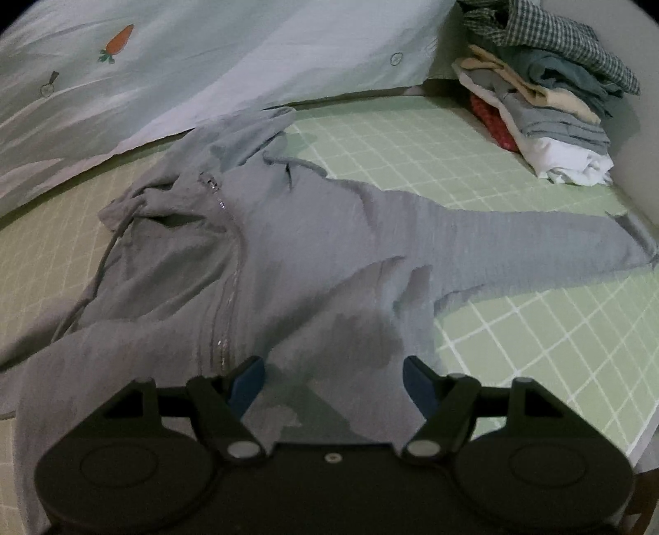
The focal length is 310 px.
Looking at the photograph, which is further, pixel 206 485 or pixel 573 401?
pixel 573 401

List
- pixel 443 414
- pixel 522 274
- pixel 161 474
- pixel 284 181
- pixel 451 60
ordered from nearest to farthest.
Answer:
pixel 161 474
pixel 443 414
pixel 522 274
pixel 284 181
pixel 451 60

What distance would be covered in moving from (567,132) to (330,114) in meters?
0.410

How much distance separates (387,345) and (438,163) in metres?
0.292

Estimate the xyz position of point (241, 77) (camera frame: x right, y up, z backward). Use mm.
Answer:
(-147, 323, -376)

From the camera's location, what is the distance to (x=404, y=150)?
39.3cm

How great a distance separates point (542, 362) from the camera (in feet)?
0.662

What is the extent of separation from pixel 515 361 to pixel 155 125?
0.560 metres

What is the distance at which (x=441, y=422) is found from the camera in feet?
0.215

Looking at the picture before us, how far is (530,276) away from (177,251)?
1.081 ft

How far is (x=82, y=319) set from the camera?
0.202m

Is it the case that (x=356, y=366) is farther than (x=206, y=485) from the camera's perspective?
Yes

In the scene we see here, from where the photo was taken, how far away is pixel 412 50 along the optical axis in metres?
0.405

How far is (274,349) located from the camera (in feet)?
0.646

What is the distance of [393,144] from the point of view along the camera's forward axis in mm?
405

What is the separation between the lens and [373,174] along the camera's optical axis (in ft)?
1.154

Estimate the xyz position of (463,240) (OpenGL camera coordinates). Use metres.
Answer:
(0.125, 0.046, -0.283)

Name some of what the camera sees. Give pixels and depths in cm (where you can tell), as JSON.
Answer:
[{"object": "grey zip hoodie", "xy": [288, 255]}, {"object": "green grid mat", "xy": [556, 338], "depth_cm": 21.5}]
